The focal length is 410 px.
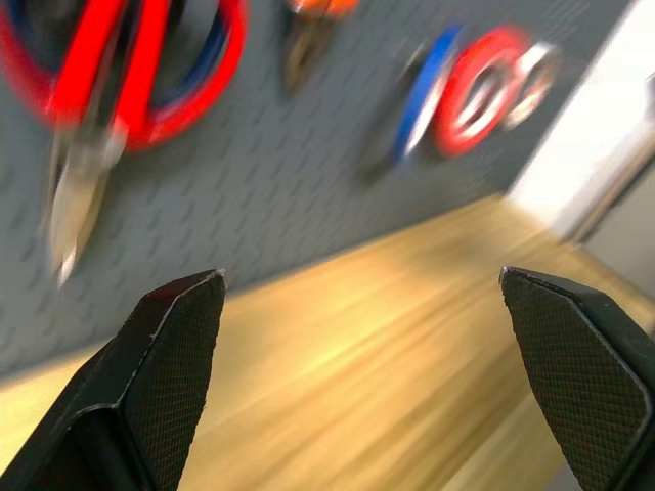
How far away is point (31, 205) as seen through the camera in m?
0.199

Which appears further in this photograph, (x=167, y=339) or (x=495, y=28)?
(x=495, y=28)

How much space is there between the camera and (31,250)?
0.719ft

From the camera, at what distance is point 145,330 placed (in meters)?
0.067

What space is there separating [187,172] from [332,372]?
21.3 centimetres

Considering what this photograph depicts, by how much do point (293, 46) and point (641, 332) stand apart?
0.735ft

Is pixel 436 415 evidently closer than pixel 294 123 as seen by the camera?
No

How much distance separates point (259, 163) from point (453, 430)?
0.282 meters

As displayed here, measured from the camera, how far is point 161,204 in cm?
25.7

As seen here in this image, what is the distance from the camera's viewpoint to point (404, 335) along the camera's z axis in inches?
16.17

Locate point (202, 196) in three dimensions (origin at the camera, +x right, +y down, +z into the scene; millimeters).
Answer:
(-84, -35, 277)

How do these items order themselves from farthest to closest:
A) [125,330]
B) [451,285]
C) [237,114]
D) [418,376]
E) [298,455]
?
[451,285]
[418,376]
[298,455]
[237,114]
[125,330]

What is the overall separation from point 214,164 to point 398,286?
10.37 inches

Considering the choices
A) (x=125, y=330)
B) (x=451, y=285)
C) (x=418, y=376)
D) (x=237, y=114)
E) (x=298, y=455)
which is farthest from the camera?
(x=451, y=285)

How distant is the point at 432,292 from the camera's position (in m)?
0.462

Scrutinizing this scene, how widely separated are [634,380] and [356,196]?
35.3 centimetres

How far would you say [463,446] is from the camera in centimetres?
34.7

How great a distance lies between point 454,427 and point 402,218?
0.249 m

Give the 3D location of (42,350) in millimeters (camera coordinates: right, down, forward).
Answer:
(-198, 72, 282)

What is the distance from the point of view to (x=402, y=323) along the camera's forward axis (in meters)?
0.420

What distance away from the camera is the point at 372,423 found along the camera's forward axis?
13.33 inches

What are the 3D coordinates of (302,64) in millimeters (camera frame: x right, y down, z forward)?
(-14, -114, 251)

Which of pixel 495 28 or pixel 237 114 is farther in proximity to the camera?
pixel 495 28
